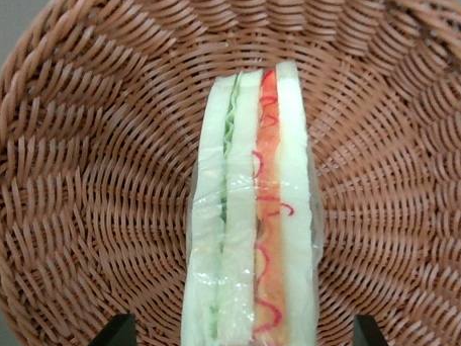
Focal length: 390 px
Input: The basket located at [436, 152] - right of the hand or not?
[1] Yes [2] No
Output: [1]
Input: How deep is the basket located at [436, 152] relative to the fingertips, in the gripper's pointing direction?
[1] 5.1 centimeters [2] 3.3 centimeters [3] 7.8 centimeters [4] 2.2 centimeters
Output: [3]
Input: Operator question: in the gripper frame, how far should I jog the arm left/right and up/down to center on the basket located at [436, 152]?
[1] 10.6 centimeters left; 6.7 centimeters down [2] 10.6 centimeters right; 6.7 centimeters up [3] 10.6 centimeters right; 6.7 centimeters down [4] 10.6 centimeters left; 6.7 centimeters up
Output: [2]
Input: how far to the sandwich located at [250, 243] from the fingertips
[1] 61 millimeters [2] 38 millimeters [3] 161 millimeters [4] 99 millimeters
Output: [2]
